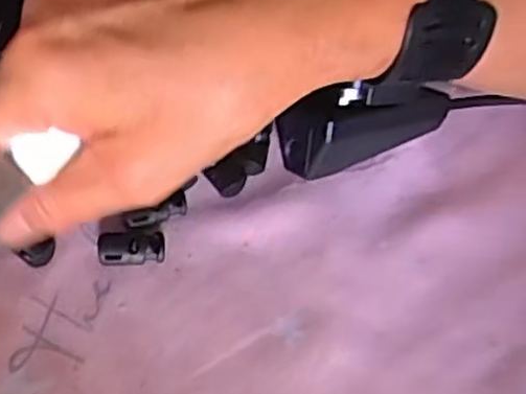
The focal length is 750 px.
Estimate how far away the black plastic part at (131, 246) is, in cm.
30.6
